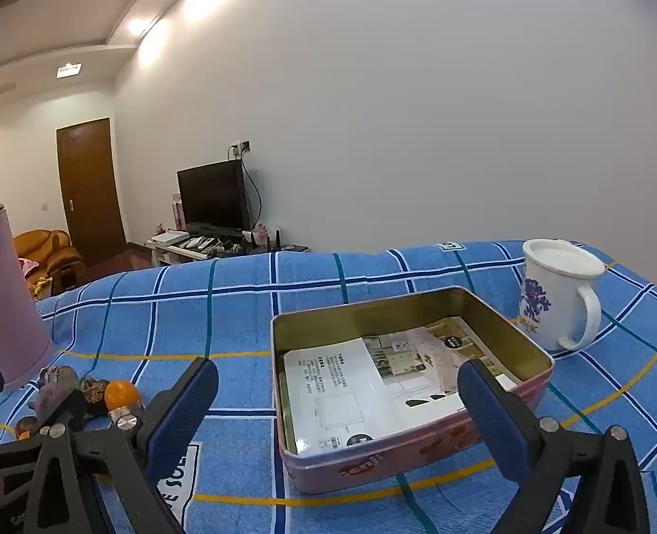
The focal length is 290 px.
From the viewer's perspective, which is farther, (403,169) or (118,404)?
(403,169)

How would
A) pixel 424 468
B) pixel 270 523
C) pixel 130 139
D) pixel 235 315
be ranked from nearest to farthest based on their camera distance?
pixel 270 523 → pixel 424 468 → pixel 235 315 → pixel 130 139

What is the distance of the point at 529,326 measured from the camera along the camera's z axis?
0.815 ft

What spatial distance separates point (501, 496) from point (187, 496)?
202 millimetres

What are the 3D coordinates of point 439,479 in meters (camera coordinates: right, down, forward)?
(0.070, 0.135, 0.139)

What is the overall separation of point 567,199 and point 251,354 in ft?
3.878

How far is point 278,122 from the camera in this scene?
1.481 metres

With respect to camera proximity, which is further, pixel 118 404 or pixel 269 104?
pixel 269 104

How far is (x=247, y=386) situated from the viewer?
0.777ft

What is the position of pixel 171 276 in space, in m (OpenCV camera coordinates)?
(-0.202, 0.011, 0.336)

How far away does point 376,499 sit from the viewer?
0.435 ft

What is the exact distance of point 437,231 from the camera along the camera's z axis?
3.936ft

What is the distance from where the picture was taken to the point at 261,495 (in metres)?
0.137

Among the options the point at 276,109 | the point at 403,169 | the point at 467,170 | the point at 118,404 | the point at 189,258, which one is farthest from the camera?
the point at 189,258

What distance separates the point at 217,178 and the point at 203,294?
1.627 metres

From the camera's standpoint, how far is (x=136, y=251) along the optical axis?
11.538 feet

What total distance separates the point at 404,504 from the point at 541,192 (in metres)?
1.164

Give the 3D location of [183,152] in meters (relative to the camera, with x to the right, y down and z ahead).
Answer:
(-1.229, -0.973, 2.106)

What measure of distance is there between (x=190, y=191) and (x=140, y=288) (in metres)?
1.880

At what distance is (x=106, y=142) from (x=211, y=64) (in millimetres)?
2762

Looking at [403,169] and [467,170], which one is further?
[403,169]

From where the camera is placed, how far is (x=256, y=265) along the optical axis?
34.4 centimetres

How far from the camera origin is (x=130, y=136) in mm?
2706
